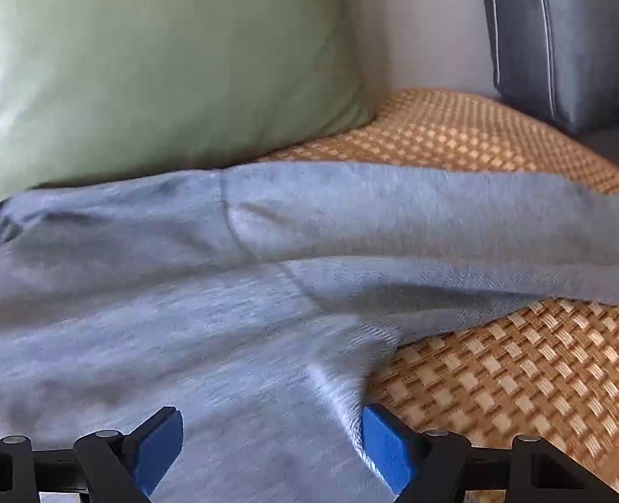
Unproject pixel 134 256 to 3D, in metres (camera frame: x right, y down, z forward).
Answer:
(-0.107, 0.001, 0.246)

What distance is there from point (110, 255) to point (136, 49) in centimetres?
17.4

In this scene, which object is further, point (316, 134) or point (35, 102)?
point (316, 134)

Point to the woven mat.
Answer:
(541,382)

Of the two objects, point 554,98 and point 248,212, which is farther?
point 554,98

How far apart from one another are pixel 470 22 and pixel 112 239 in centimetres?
53.3

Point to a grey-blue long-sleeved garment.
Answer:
[122,314]

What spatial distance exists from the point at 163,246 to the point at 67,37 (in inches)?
7.58

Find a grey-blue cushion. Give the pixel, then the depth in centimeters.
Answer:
(575, 25), 39.8 centimeters

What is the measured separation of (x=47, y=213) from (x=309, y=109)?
0.251 metres

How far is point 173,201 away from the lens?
285 millimetres

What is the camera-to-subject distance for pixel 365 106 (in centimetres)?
42.6

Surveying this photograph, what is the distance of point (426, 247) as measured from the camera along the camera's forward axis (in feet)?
0.807

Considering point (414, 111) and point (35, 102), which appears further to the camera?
point (414, 111)

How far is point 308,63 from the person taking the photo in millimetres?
372

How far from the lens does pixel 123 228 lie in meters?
0.264

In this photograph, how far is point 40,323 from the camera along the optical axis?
195 mm

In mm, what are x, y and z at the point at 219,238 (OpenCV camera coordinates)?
(-56, -9, 262)

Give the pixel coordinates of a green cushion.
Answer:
(122, 53)

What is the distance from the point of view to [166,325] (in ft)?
0.663

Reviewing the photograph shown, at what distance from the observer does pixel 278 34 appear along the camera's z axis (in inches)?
13.49
